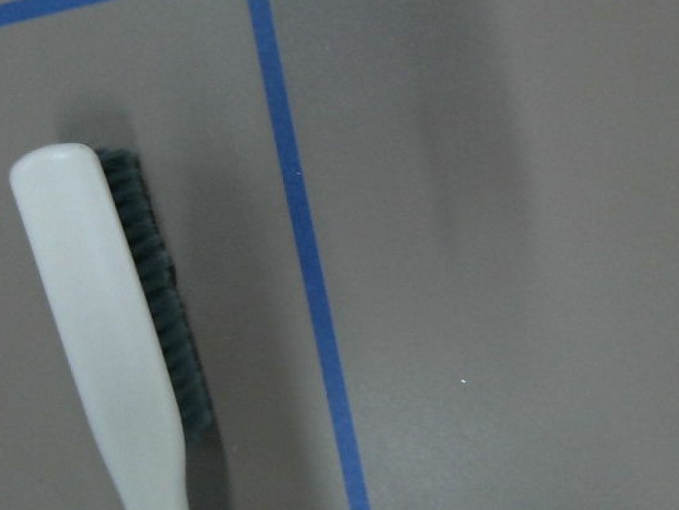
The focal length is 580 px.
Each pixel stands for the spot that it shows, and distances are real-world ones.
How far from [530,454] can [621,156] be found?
150 mm

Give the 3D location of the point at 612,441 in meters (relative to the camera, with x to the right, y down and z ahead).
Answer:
(0.133, 0.091, 0.285)

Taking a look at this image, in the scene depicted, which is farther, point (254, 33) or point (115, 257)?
point (254, 33)

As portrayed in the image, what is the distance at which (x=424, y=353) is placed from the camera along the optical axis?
0.286 meters

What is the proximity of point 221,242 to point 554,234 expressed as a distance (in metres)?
0.160

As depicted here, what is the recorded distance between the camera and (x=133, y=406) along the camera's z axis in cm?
24.1

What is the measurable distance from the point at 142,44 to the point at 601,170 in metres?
0.226

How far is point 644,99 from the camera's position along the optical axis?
274 mm

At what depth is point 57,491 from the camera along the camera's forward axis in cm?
30.0

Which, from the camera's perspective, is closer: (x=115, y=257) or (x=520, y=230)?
(x=115, y=257)

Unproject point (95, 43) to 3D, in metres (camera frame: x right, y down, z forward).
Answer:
(-0.118, -0.102, 0.283)

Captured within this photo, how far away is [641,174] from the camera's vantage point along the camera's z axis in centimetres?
27.6

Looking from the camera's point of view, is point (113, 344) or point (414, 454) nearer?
point (113, 344)

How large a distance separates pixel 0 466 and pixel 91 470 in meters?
0.049

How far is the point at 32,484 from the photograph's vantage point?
0.300 metres

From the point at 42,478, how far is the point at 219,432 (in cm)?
9.8

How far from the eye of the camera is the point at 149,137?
28.5 cm

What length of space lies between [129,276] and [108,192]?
3.5cm

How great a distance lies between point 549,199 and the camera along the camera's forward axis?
0.915ft

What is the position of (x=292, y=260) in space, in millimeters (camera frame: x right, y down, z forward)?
(-23, 3, 286)

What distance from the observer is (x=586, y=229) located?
279 mm
